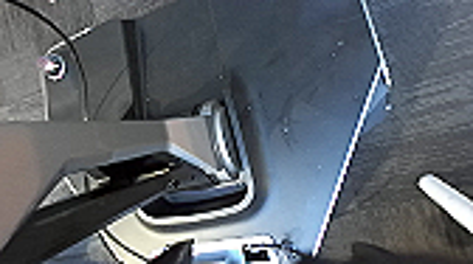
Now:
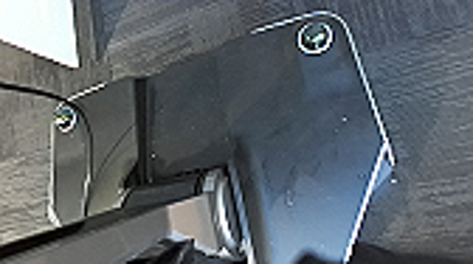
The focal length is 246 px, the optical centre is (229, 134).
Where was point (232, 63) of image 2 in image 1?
out of view
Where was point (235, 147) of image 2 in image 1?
[230, 80]
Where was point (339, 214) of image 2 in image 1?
[335, 137]
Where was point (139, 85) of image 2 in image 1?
[128, 27]
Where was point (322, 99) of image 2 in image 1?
[318, 24]
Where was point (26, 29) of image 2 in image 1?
out of view
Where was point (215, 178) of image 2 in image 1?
[212, 105]
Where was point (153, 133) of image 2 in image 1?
[146, 76]
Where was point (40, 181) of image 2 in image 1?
hidden
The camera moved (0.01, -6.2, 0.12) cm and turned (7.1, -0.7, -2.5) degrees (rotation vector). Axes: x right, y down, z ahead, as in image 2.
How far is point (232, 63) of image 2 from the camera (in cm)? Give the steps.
Match in image 1: out of view, so can't triangulate
Estimated depth ≈ 46.6 cm
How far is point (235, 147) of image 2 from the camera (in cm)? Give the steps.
Match in image 1: (230, 80)
Lens distortion: small
With the camera's turn undone = (230, 80) rotated by (-7.1, 0.7, 2.5) degrees = (235, 111)
Shift in y = 111 - 147 = -36 px
Pixels from centre = 111 - 134 = -23 px
Depth = (focal length × move down - pixels from centre × move ahead) / shift = (246 × (-6.2) - (-23) × 0.12) / (-36) = (-1525.2 - (-2.76)) / (-36) = -1522.44 / (-36) = 42.3 cm
